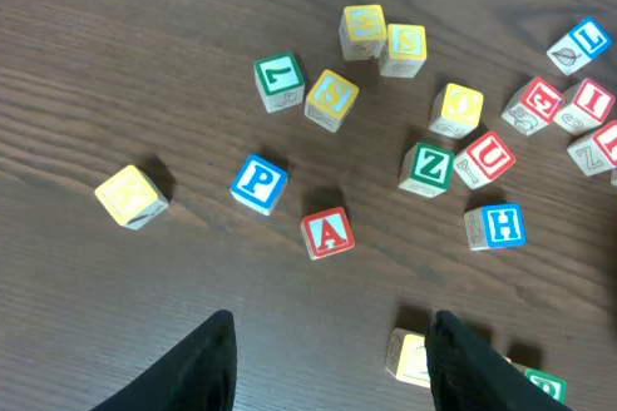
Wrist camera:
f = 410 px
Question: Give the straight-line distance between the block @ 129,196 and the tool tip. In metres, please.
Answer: Distance is 0.217 meters.

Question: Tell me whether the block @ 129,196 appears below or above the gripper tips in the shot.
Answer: The block @ 129,196 appears above the gripper tips in the shot.

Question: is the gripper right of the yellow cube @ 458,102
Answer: No

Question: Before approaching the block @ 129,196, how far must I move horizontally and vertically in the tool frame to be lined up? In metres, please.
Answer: It's 0.130 meters to the left and 0.048 meters down in the gripper's frame.

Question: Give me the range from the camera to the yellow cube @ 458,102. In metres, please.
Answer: 0.310 meters, roughly.

